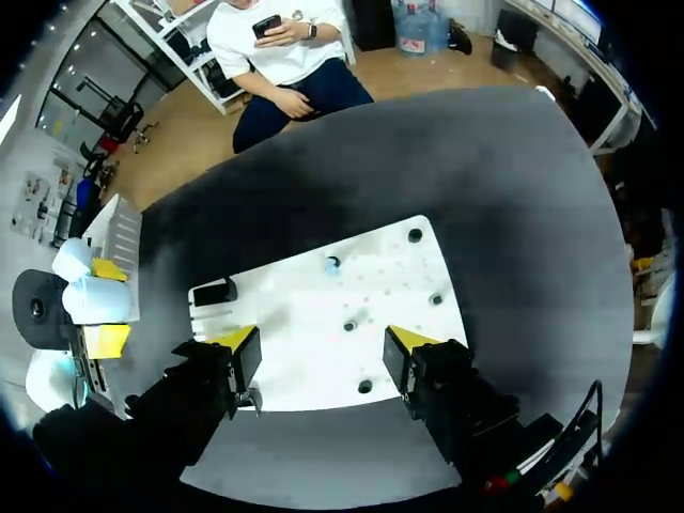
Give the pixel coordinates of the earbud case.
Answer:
(92, 298)

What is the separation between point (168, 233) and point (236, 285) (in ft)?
0.616

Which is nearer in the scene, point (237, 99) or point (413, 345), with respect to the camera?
point (413, 345)

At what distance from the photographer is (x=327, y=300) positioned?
209mm

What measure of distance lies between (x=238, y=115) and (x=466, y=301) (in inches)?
75.10

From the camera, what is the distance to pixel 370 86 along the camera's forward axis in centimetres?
121.9

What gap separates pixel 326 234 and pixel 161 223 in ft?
1.000

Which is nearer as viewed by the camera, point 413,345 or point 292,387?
point 413,345

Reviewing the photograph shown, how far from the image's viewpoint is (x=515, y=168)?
7.62 inches

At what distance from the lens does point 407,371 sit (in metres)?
0.078

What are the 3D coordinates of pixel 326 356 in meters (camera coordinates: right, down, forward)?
(-0.003, 0.101, 0.196)

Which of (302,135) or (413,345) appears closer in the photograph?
(413,345)

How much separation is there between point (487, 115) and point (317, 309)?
0.336m

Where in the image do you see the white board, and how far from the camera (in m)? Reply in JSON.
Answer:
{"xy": [395, 289], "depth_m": 0.196}

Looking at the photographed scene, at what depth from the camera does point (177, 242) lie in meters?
0.293

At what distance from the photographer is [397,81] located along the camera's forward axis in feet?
3.847

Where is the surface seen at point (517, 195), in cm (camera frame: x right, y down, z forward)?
(21.5, -6.2, 18.7)

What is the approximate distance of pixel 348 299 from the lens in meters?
0.204

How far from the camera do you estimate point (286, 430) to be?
0.621ft
